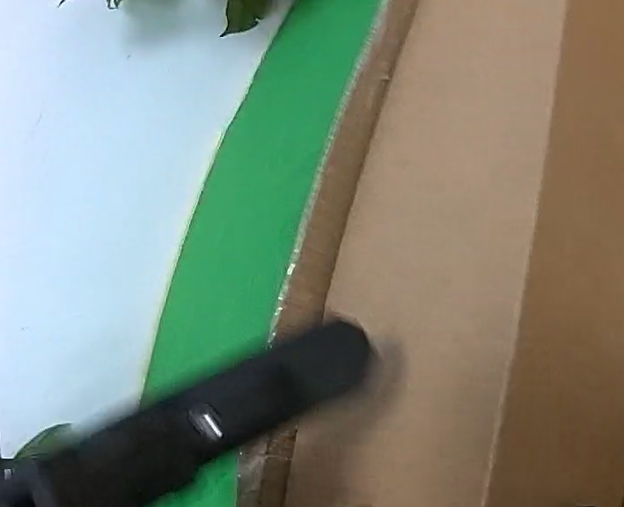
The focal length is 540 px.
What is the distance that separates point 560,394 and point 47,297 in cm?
69.1

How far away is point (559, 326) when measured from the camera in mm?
125

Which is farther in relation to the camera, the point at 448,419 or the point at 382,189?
the point at 382,189

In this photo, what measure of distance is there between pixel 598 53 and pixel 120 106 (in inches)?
27.83

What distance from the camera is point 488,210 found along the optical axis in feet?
0.47

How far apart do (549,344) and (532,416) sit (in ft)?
0.06

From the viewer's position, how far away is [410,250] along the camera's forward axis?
6.49 inches

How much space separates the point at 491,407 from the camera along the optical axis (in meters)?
0.12

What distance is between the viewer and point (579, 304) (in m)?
0.13

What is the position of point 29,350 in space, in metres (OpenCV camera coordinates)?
(-0.384, 0.103, 0.649)

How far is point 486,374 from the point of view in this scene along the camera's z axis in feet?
0.40

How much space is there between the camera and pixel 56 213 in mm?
686

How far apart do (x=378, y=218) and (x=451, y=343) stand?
0.205ft

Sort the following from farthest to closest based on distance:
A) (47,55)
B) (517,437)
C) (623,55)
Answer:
(47,55)
(623,55)
(517,437)

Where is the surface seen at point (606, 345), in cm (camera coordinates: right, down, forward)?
(8.1, 2.3, 13.2)

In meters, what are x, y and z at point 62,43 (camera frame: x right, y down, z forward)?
(-0.370, -0.311, 0.681)

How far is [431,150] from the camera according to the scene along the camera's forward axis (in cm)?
17.5

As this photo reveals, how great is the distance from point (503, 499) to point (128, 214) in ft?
2.34

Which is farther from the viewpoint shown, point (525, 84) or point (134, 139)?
point (134, 139)

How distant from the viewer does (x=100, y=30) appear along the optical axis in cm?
71.2

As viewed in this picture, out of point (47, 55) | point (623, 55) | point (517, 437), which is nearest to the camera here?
point (517, 437)

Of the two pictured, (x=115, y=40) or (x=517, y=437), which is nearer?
(x=517, y=437)

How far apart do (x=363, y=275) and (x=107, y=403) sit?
2.091 feet
